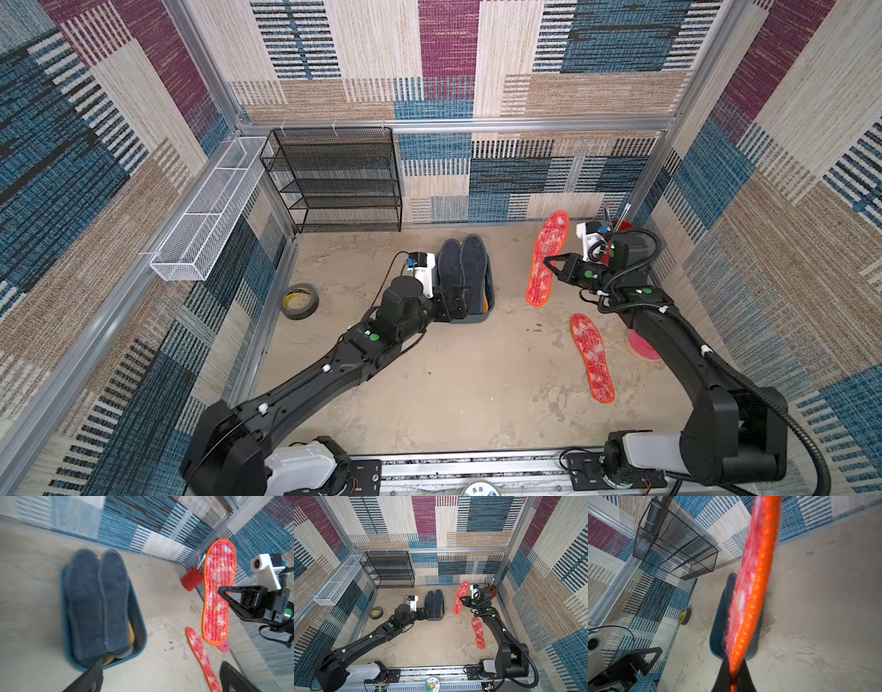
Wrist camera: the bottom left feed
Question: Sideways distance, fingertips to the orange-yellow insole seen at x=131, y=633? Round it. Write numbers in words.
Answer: Left: three inches

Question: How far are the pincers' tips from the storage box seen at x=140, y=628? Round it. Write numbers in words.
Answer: Nine inches

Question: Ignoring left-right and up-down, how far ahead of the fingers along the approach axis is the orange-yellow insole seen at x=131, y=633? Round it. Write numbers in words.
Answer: Seven inches

